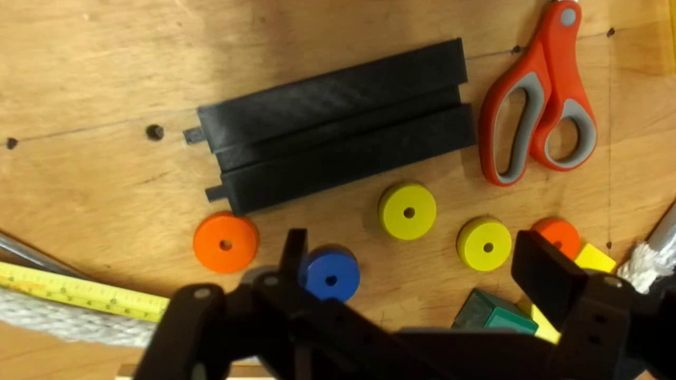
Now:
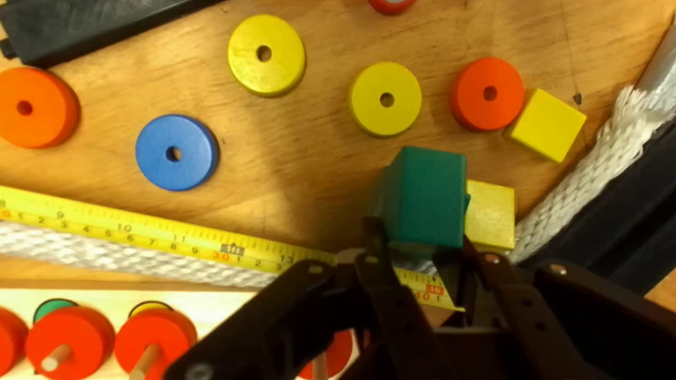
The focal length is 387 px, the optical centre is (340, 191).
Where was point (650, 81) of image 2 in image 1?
[658, 242]
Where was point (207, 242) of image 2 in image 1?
hidden
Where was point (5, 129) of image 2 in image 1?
[207, 260]
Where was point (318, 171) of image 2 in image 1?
[426, 289]
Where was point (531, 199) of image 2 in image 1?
hidden
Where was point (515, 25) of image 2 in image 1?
[577, 194]
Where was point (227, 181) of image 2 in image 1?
[361, 295]
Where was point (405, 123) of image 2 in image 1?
[497, 264]
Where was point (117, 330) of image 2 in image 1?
out of view
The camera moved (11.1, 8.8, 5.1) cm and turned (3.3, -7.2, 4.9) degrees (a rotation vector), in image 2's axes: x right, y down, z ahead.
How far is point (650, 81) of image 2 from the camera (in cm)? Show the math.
Match in image 1: (658, 242)
Lens distortion: small
Corrected for the turn = (658, 242) rotated by (-3.3, 7.2, -4.9) degrees = (757, 239)
Disparity in y = 239 - 81 = 158 px
Pixels from centre = 239 - 191 = 48 px
Depth = (focal length · move down - pixels from centre · move ahead) / disparity = (387 · 8.8 - 48 · 5.1) / 158 = (3405.6 - 244.8) / 158 = 3160.8 / 158 = 20.0 cm
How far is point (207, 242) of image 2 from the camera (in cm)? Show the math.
Match in image 1: hidden, so can't triangulate
Estimated depth ≈ 18.4 cm
